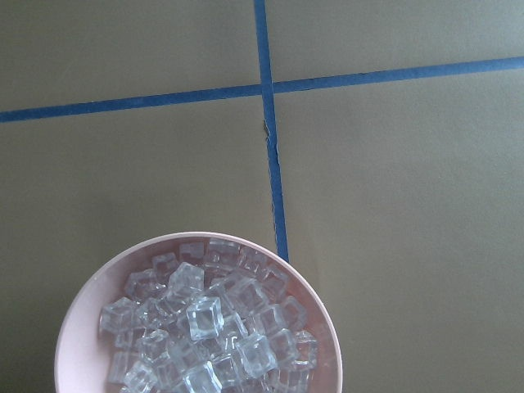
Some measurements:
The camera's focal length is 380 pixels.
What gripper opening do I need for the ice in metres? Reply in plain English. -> Somewhere near 0.026 m.
